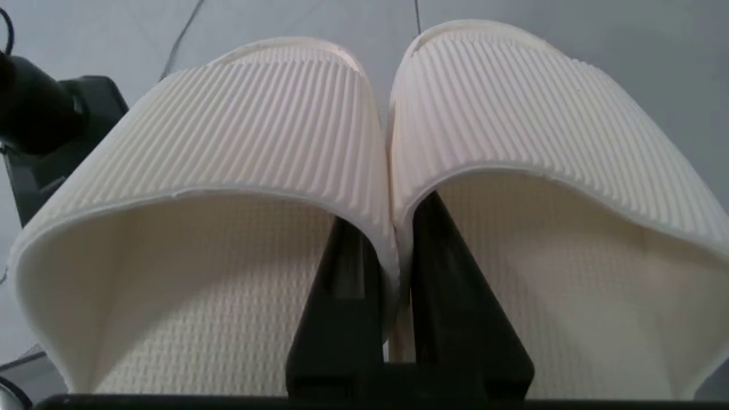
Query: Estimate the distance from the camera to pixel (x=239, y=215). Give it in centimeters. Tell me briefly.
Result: The z-distance from the camera to pixel (x=239, y=215) is 12.9 cm.
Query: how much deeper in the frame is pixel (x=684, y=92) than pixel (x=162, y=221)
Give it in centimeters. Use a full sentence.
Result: Subtracting the depth of pixel (x=162, y=221) from that of pixel (x=684, y=92) gives 38.1 cm.
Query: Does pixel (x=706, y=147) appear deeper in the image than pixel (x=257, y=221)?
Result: yes
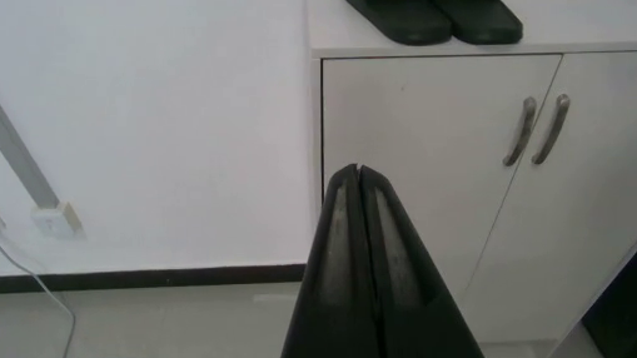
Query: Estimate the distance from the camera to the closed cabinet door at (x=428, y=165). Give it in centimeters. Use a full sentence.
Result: The z-distance from the camera to the closed cabinet door at (x=428, y=165) is 54.2 cm.
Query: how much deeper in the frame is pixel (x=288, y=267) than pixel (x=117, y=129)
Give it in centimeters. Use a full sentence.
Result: Subtracting the depth of pixel (x=117, y=129) from that of pixel (x=288, y=267) gives 30.0 cm.
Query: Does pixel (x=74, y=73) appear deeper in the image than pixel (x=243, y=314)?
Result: no
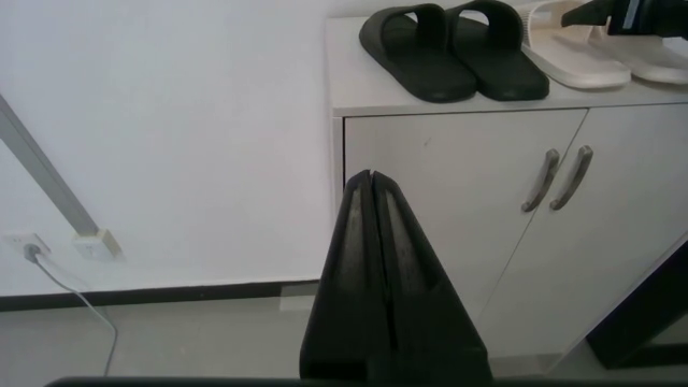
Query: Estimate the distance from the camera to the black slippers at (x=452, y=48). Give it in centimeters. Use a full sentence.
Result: The z-distance from the camera to the black slippers at (x=452, y=48) is 42.4 cm.
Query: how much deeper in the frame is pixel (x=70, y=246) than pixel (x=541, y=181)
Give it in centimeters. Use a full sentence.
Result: Subtracting the depth of pixel (x=541, y=181) from that of pixel (x=70, y=246) gives 45.6 cm.
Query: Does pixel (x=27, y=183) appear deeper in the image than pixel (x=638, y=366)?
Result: no
